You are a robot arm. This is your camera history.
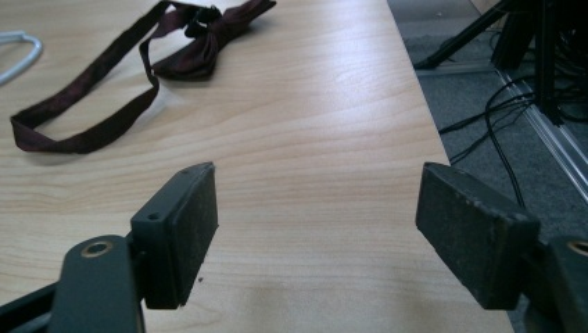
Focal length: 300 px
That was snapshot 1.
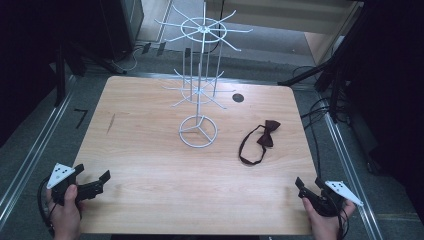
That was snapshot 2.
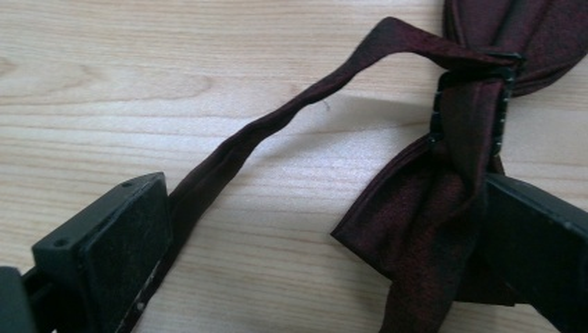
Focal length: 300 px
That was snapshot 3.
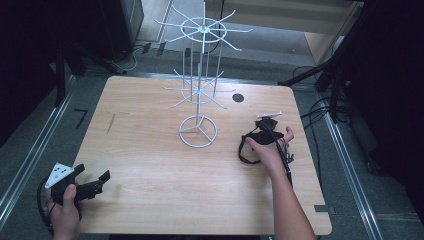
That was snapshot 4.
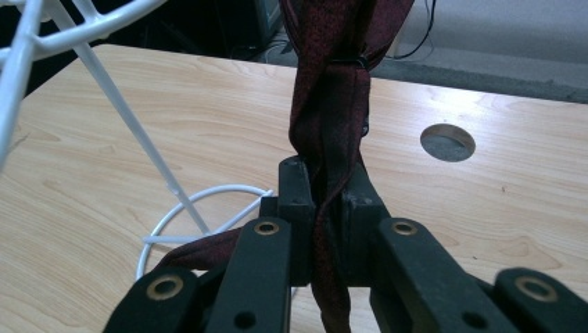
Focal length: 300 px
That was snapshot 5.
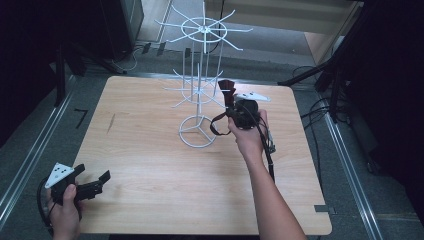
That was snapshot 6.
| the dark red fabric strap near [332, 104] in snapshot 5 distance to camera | 9.0 centimetres. |
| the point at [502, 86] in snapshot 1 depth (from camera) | 128.3 centimetres. |
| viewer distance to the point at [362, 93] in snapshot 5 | 8.8 centimetres. |
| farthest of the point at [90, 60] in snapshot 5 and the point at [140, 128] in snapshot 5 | The point at [140, 128] in snapshot 5. |
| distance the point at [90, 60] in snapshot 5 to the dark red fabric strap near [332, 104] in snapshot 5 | 9.7 centimetres. |
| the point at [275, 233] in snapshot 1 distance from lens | 13.7 centimetres. |
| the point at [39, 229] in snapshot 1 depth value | 15.8 centimetres. |
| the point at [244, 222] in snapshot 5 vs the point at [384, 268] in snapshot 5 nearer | The point at [384, 268] in snapshot 5. |
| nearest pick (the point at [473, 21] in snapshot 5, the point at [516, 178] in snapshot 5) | The point at [516, 178] in snapshot 5. |
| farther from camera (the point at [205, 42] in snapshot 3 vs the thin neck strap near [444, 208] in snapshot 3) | The point at [205, 42] in snapshot 3. |
